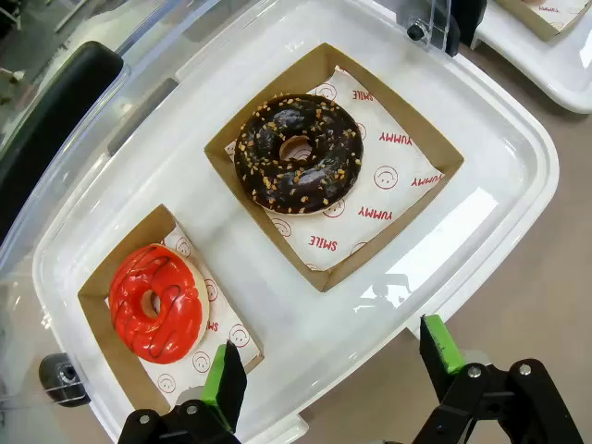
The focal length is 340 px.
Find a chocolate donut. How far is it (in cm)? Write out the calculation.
Location: (292, 185)
Opposite edges: (235, 154), (362, 154)
Apparent size = 362 - 235 = 127 px
Physical size ≈ 8.8 cm
Distance = focal length × physical size / apparent size = 340 × 8.8 / 127 = 23.6 cm
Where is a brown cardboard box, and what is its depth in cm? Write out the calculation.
Location: (315, 67)
Opposite edges: (260, 225), (401, 98)
Apparent size = √((401 - 260)² + (225 - 98)²) = 190 px
Physical size ≈ 13.5 cm
Distance = focal length × physical size / apparent size = 340 × 13.5 / 190 = 24.2 cm
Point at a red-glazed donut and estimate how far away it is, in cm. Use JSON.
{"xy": [161, 338], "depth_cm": 23.0}
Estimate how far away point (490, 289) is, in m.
0.219
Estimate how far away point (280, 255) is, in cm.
24.6
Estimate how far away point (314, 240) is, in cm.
23.8
